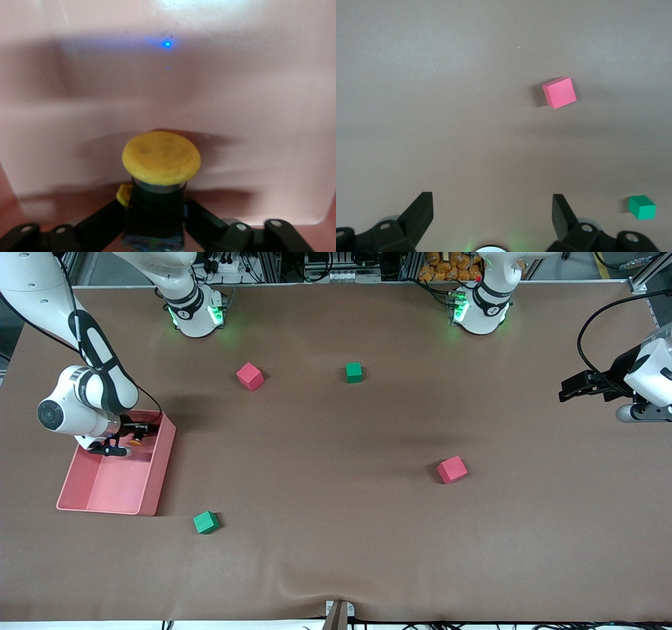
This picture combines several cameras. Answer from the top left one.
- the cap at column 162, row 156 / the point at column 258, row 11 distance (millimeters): 83
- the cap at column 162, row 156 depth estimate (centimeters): 10.7
